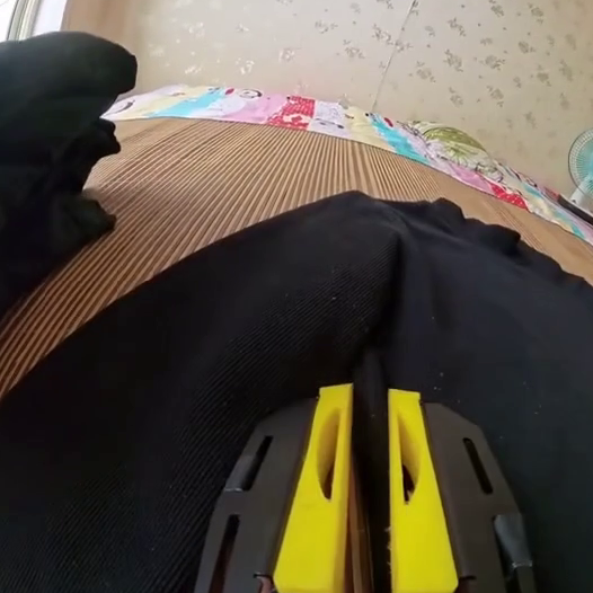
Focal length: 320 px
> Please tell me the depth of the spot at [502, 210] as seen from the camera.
Around 30.1 in
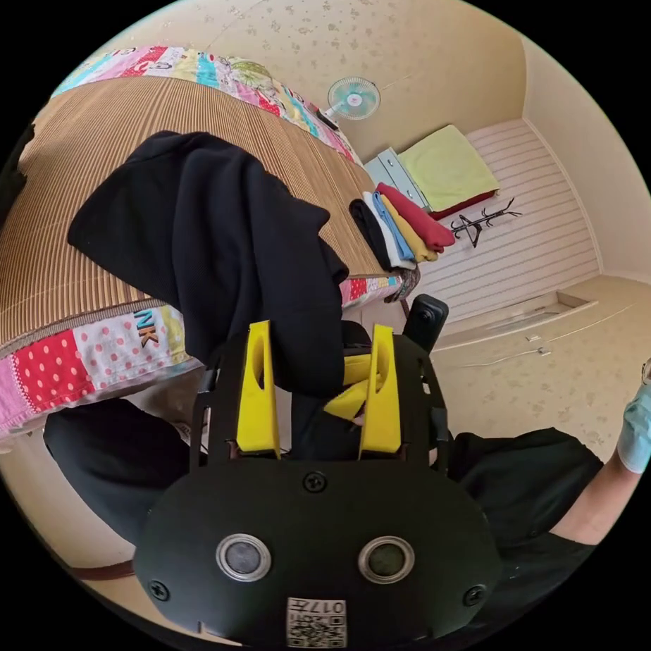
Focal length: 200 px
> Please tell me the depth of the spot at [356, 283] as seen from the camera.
Around 26.2 in
